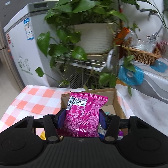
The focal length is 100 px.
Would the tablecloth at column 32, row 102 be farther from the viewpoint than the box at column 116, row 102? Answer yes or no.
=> Yes
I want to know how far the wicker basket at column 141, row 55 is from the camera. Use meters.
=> The camera is 0.340 m from the wicker basket at column 141, row 55.
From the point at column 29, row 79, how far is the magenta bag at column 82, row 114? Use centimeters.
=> Somewhere around 67.2 cm.
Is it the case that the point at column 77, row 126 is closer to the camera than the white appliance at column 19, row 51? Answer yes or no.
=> Yes
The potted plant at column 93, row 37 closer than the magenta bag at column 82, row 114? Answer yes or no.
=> No
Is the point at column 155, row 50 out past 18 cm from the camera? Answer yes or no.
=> Yes
